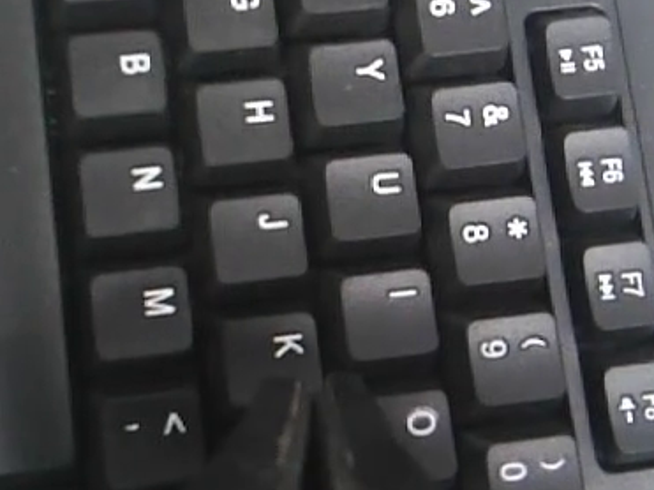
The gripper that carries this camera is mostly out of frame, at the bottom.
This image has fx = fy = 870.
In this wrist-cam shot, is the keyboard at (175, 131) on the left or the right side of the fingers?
left
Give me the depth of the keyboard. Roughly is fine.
5 inches
